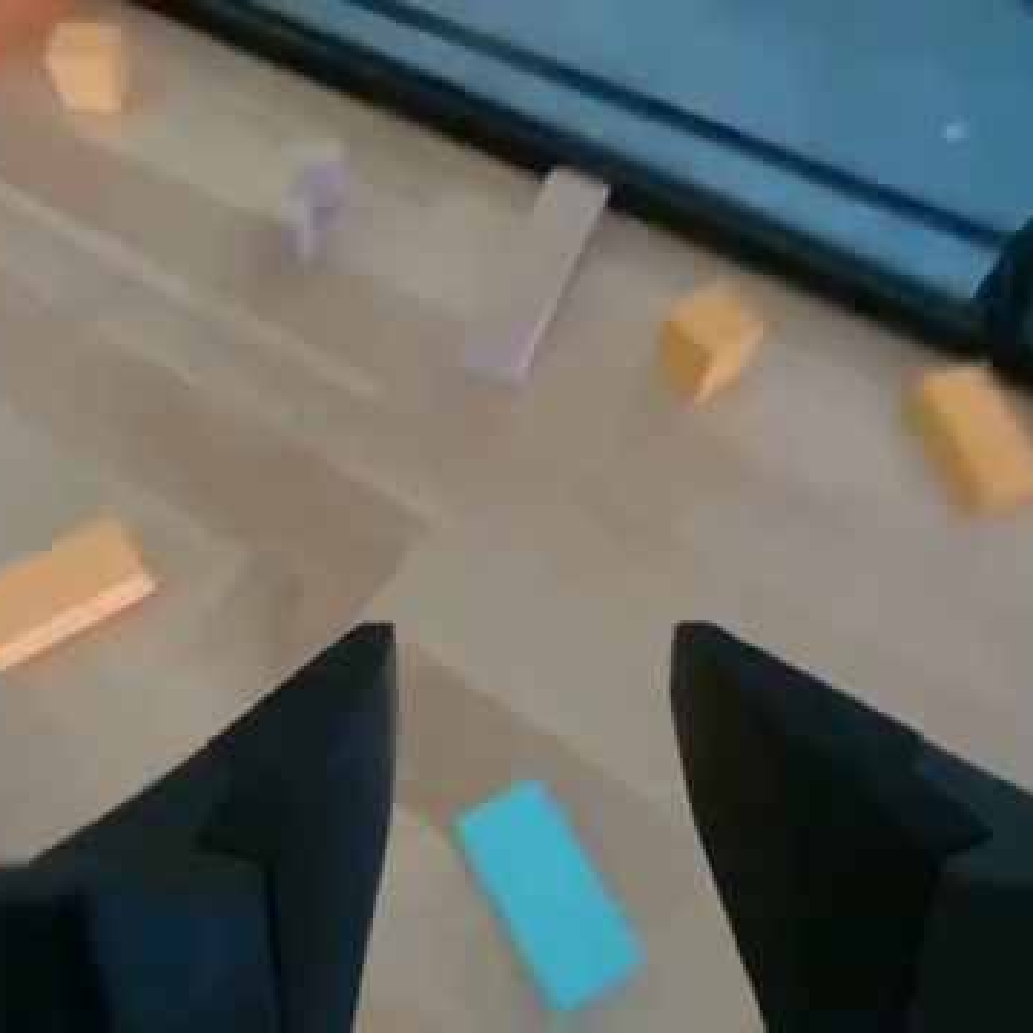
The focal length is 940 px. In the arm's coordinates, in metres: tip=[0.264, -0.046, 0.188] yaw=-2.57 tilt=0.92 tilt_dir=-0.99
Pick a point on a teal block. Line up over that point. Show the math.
Teal block: at (546, 882)
Spot straight below the gripper: (503, 934)
Gap right in the image ≈ 0.014 m
Gap up in the image ≈ 0.014 m
Image right, in the arm's axes = (cos(yaw), sin(yaw)) = (cos(-2.57), sin(-2.57)) = (-0.841, -0.541)
Image up, in the arm's axes = (-sin(yaw), cos(yaw)) = (0.541, -0.841)
Move = gap right * image right + gap up * image up = 0.014 * (-0.841, -0.541) + 0.014 * (0.541, -0.841) = (-0.004, -0.019) m
New position = tip + move = (0.264, -0.046) + (-0.004, -0.019) = (0.260, -0.065) m
Distance to move = sqrt((-0.004)^2 + (-0.019)^2) = 0.019 m
Lined up before the move (within 0.02 m)? 0.019 < 0.02, so yes
